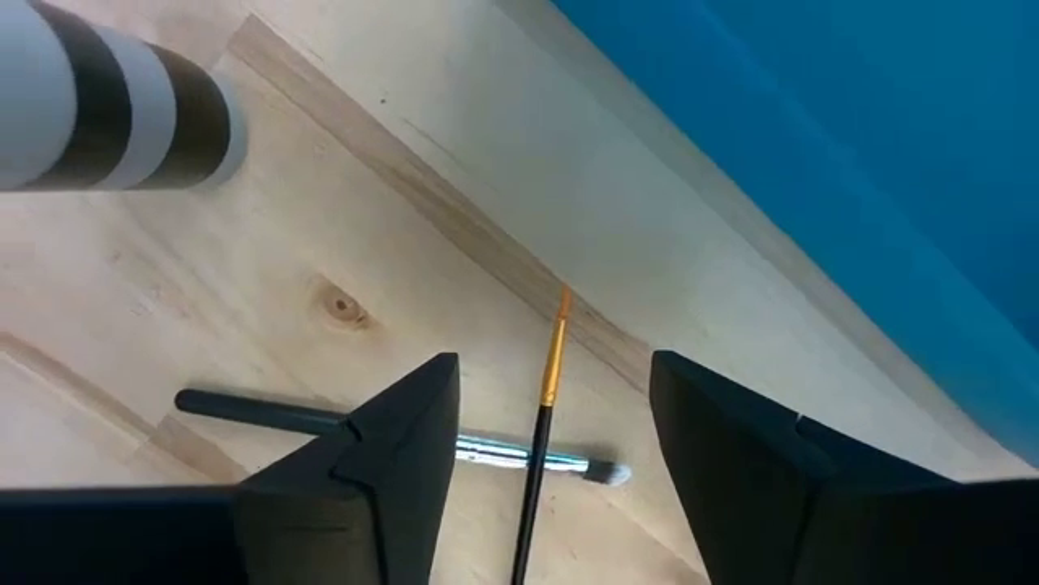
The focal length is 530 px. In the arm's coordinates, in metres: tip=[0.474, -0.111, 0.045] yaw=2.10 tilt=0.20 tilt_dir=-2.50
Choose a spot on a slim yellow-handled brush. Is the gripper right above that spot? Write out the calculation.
Slim yellow-handled brush: at (554, 366)
Where the gripper would land: (556, 325)
Offset right in the picture ≈ 0.000 m
Offset up in the picture ≈ -0.013 m
Picture right, in the arm's axes = (cos(yaw), sin(yaw)) = (cos(2.10), sin(2.10)) = (-0.505, 0.863)
Picture up, in the arm's axes = (-sin(yaw), cos(yaw)) = (-0.863, -0.505)
Move = offset right * picture right + offset up * picture up = 0.000 * (-0.505, 0.863) + (-0.013) * (-0.863, -0.505) = (0.011, 0.007) m
New position = tip + move = (0.474, -0.111) + (0.011, 0.007) = (0.485, -0.104) m
Distance to move = sqrt(0.011^2 + 0.007^2) = 0.013 m
Lined up (within 0.02 m)? 0.013 < 0.02, so yes
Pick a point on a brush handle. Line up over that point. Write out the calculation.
Brush handle: at (539, 449)
Where the gripper would land: (556, 325)
Offset right in the picture ≈ -0.005 m
Offset up in the picture ≈ -0.039 m
Picture right, in the arm's axes = (cos(yaw), sin(yaw)) = (cos(2.10), sin(2.10)) = (-0.505, 0.863)
Picture up, in the arm's axes = (-sin(yaw), cos(yaw)) = (-0.863, -0.505)
Move = offset right * picture right + offset up * picture up = -0.005 * (-0.505, 0.863) + (-0.039) * (-0.863, -0.505) = (0.036, 0.015) m
New position = tip + move = (0.474, -0.111) + (0.036, 0.015) = (0.510, -0.096) m
Distance to move = sqrt(0.036^2 + 0.015^2) = 0.039 m
Lined up already (within 0.02 m)? 0.039 >= 0.02, so no
